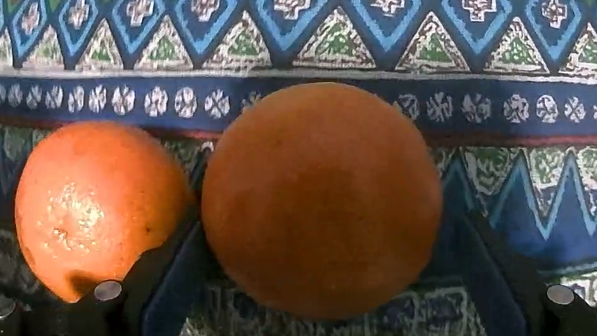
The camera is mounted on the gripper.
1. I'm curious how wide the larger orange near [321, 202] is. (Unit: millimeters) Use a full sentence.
The estimated width of the larger orange near [321, 202] is 62 mm.
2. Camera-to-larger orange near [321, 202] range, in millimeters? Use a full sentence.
As far as I can tell, the larger orange near [321, 202] is 86 mm from the camera.
